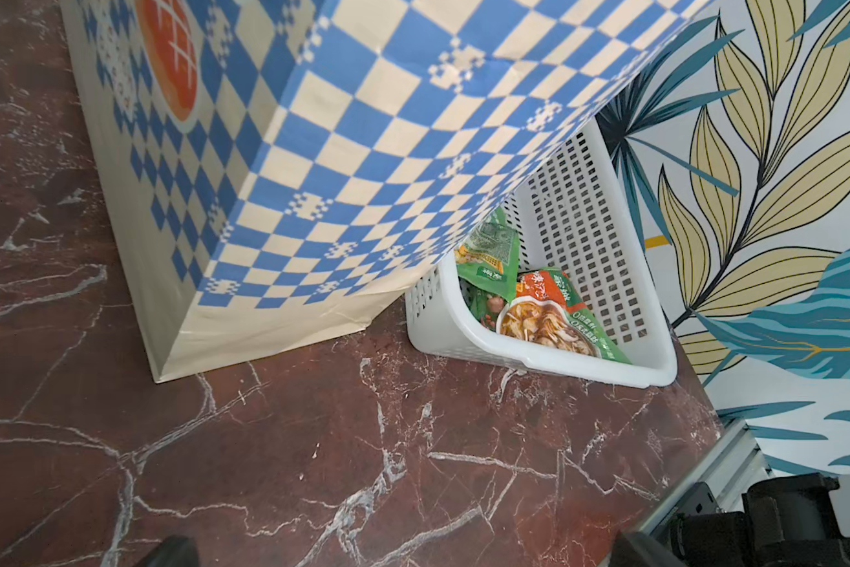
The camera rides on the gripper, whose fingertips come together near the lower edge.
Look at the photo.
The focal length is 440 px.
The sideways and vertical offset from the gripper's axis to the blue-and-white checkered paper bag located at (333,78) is 2 centimetres to the left and 9 centimetres up.
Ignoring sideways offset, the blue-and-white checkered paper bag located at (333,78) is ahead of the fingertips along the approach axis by 5 centimetres.
